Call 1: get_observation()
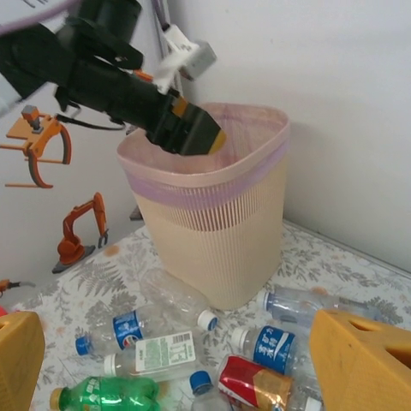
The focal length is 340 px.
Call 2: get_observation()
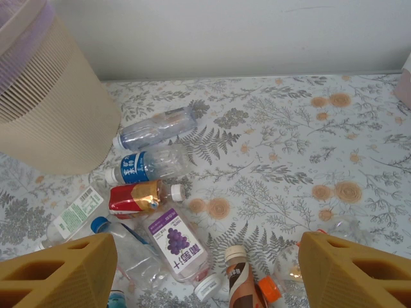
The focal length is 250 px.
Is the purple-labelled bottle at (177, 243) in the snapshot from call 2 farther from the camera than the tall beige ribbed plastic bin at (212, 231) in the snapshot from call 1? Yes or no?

No

